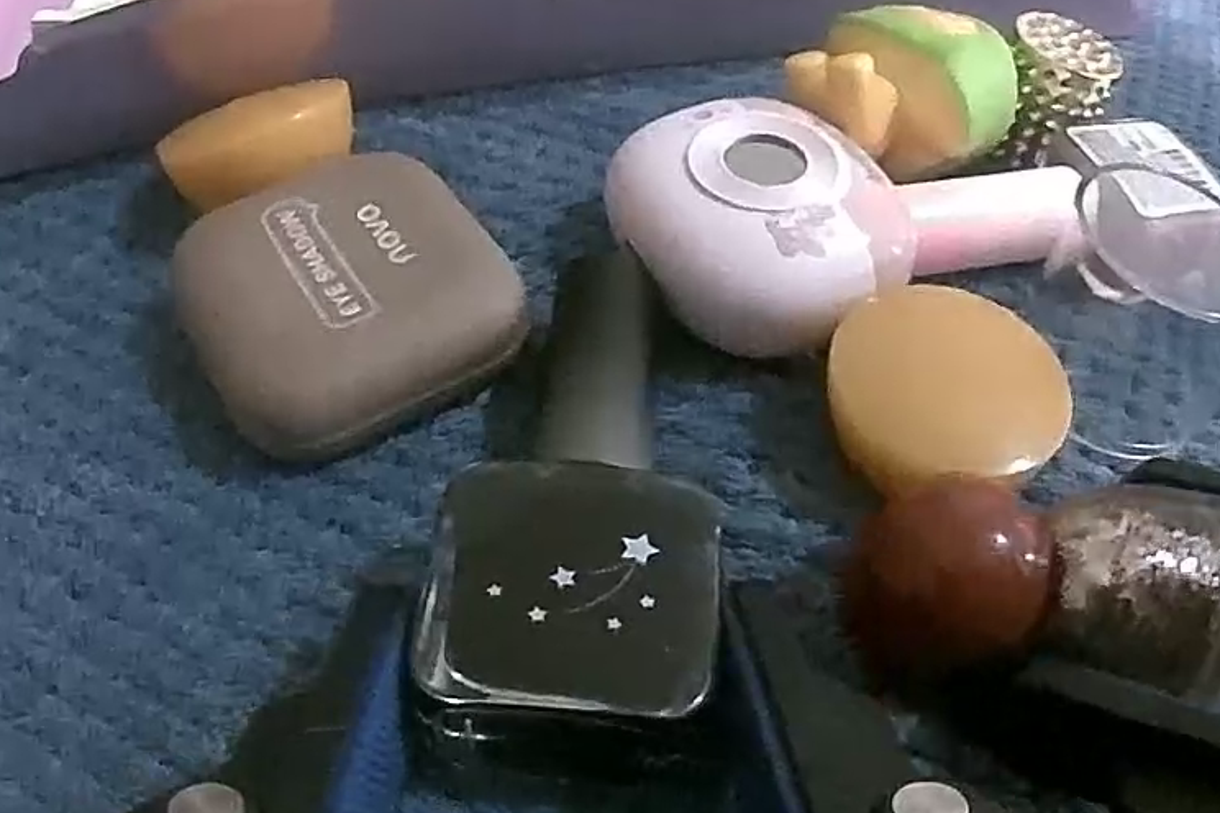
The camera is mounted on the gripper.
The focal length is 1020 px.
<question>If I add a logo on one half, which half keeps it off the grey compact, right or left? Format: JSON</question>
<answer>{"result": "right"}</answer>
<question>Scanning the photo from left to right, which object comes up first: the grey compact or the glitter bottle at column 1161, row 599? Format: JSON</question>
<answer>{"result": "the grey compact"}</answer>
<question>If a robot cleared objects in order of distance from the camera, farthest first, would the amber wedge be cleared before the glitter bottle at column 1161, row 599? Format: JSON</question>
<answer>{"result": "yes"}</answer>
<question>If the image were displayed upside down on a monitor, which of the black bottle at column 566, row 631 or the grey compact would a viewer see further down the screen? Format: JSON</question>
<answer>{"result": "the grey compact"}</answer>
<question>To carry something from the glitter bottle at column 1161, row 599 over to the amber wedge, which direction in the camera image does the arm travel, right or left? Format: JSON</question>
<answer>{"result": "left"}</answer>
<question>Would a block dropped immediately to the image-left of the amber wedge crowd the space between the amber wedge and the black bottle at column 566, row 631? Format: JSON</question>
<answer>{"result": "no"}</answer>
